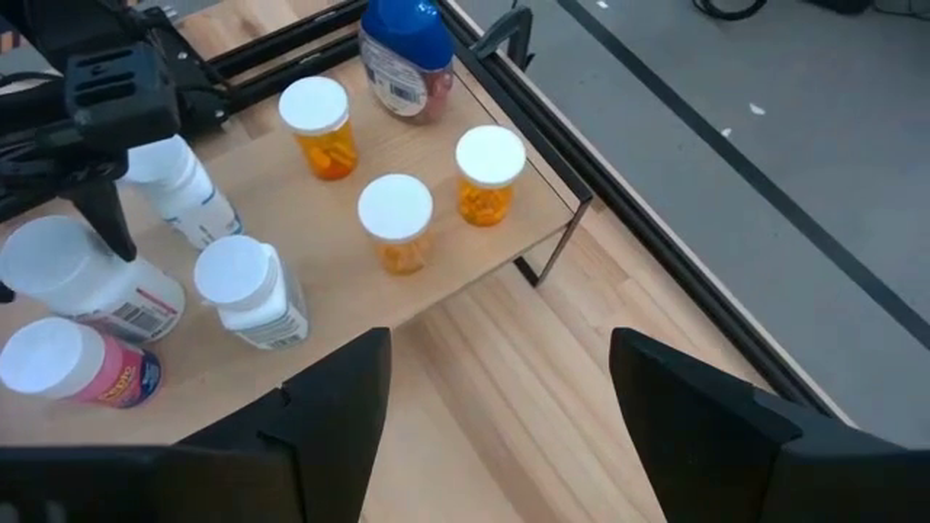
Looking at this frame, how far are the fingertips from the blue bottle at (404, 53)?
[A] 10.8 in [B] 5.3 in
A
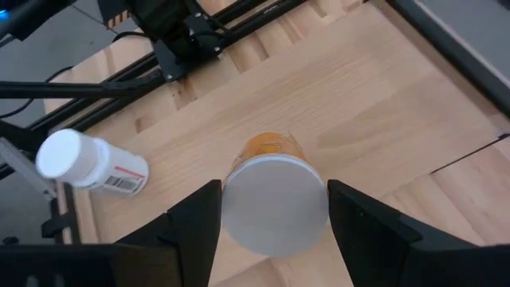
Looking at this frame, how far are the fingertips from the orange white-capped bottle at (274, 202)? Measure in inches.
0.2 in
